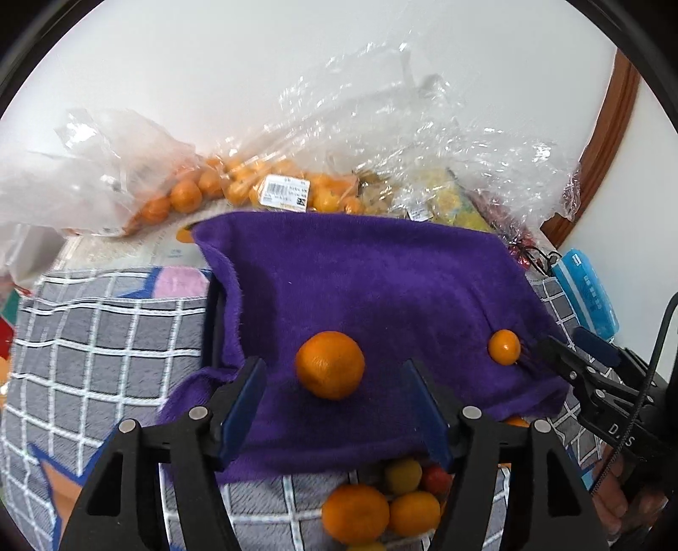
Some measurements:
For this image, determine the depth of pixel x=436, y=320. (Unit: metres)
0.229 m
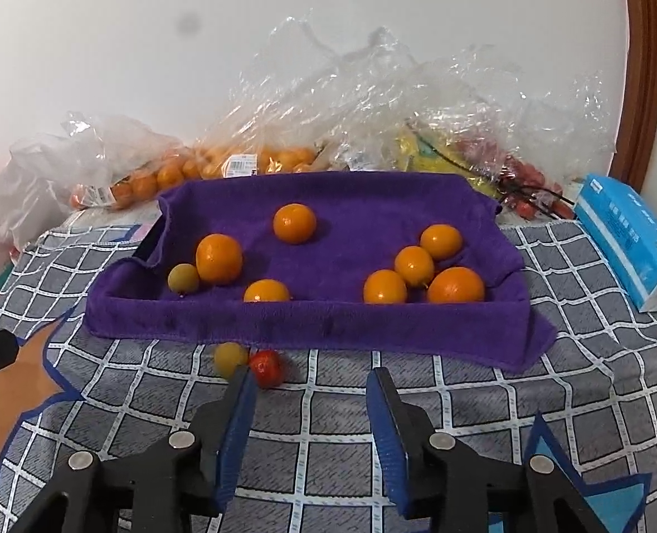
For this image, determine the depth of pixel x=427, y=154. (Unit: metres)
0.388 m
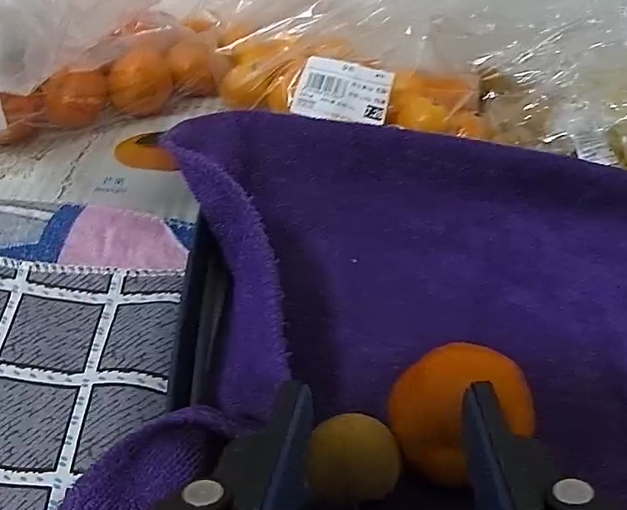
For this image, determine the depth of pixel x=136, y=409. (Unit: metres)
0.151 m
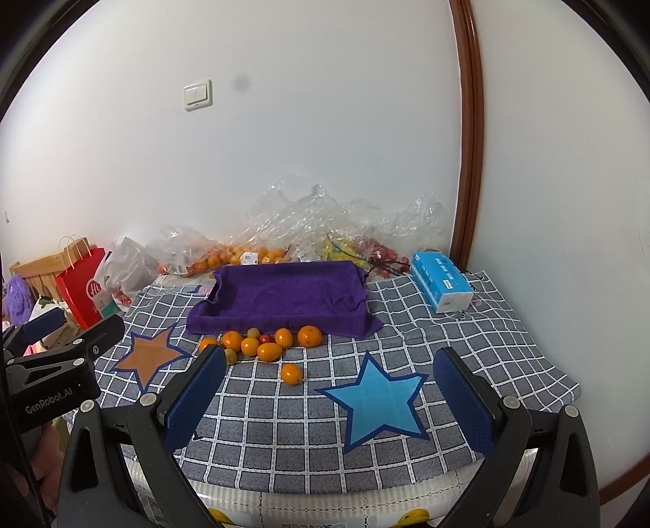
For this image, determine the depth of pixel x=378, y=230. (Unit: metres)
0.653 m
